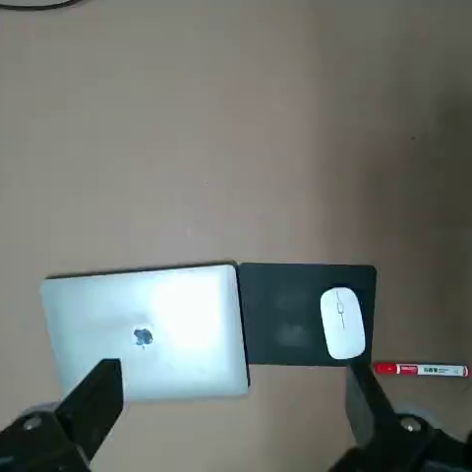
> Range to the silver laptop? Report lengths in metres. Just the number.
0.590
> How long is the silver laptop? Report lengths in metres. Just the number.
0.303
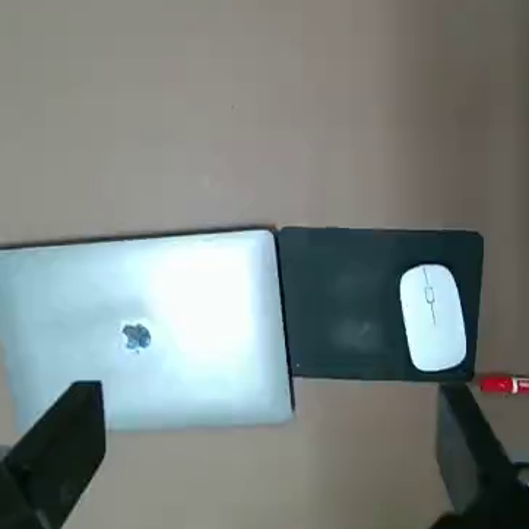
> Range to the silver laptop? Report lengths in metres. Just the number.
0.593
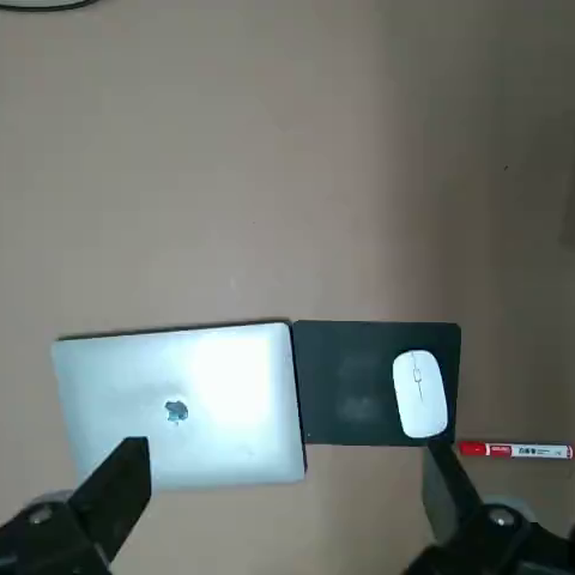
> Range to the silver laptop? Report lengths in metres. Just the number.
0.590
